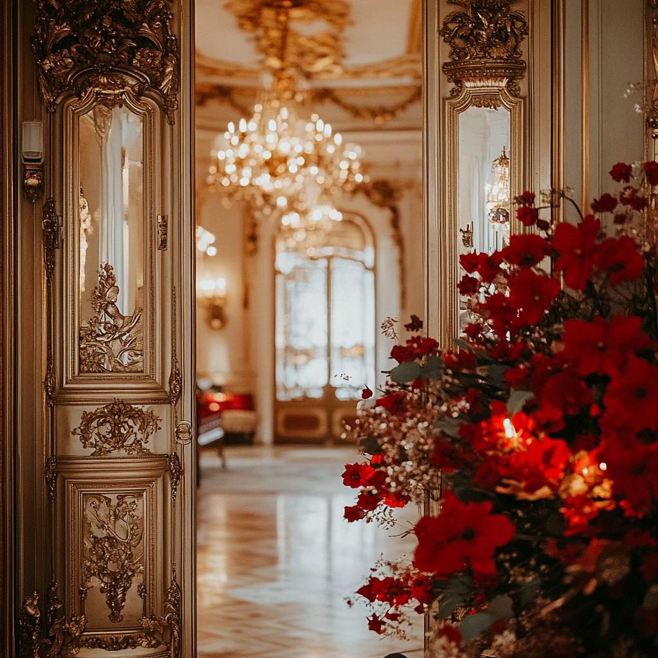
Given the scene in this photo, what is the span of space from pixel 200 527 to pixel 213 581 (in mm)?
1729

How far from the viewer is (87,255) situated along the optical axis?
3555mm

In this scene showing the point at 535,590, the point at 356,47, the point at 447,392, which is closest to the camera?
the point at 535,590

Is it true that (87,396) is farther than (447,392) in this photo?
Yes

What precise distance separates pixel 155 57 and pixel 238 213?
8685 millimetres

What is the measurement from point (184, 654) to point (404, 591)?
6.61 feet

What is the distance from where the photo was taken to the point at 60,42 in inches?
139

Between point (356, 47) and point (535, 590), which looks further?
point (356, 47)

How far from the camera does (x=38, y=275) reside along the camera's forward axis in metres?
3.54

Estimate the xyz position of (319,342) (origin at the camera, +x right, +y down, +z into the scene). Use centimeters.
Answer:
(-15, 20, 1238)

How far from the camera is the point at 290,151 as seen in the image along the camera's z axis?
26.1 feet

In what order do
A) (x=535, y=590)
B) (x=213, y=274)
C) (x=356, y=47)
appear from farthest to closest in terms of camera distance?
(x=213, y=274)
(x=356, y=47)
(x=535, y=590)

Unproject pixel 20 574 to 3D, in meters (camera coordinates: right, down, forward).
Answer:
(-1.28, 1.02, 3.49)

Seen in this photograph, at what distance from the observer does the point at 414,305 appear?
39.2ft

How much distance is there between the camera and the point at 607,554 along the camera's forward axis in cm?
135

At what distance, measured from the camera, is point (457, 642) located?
4.82ft

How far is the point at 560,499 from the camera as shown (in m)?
1.53

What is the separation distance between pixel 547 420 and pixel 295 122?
7.11 meters

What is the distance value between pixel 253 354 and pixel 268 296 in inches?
34.4

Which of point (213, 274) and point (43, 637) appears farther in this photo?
point (213, 274)

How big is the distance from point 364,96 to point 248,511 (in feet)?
20.0

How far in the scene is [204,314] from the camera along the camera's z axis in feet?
40.1

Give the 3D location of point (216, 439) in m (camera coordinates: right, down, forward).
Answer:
(-1.36, 1.33, 10.13)
